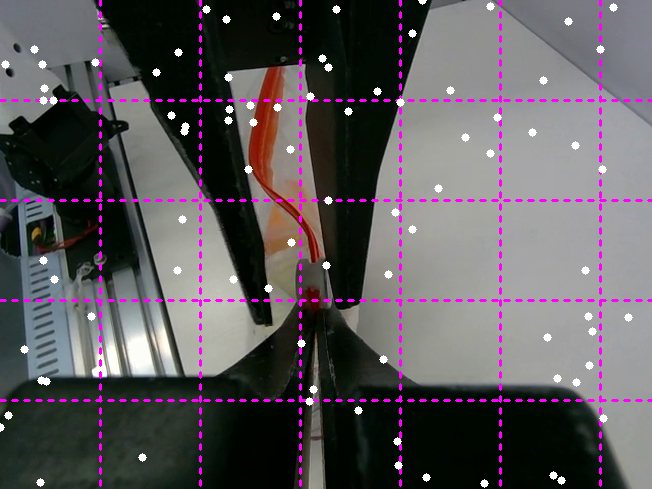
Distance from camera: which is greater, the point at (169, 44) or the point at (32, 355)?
point at (32, 355)
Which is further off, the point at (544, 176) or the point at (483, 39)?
point at (483, 39)
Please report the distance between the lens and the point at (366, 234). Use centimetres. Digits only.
10.3
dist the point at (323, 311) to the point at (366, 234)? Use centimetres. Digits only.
3.2
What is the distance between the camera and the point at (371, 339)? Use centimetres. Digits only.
39.6
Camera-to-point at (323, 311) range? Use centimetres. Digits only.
12.2
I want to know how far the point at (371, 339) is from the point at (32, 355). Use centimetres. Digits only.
32.9
